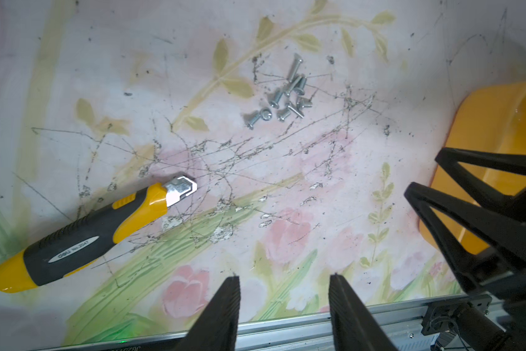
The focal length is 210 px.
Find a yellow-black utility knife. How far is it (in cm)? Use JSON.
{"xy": [68, 250], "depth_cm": 16.9}
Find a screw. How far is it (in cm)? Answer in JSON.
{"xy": [297, 56], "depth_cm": 20.3}
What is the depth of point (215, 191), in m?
0.216
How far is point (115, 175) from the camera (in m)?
0.184
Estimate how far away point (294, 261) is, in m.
0.276
